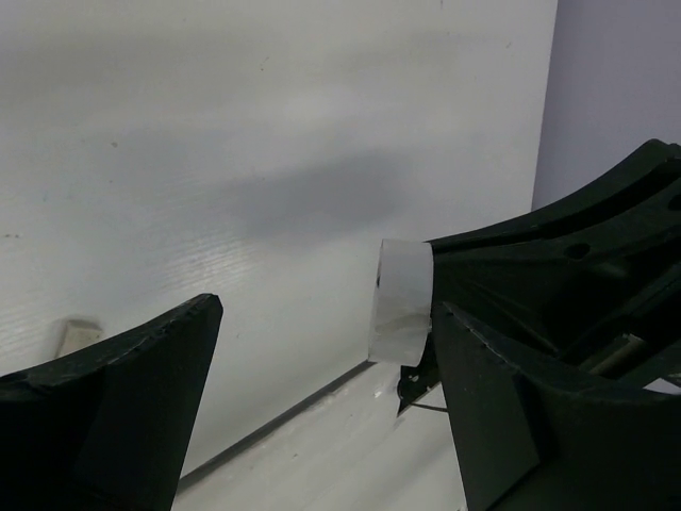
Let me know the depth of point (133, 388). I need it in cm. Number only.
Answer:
8.9
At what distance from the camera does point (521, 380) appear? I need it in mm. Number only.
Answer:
76
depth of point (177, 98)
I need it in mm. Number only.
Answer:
272
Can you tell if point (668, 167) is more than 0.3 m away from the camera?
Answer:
no
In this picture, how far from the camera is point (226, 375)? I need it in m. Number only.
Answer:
0.361
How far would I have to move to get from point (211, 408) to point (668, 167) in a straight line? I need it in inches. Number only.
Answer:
13.9
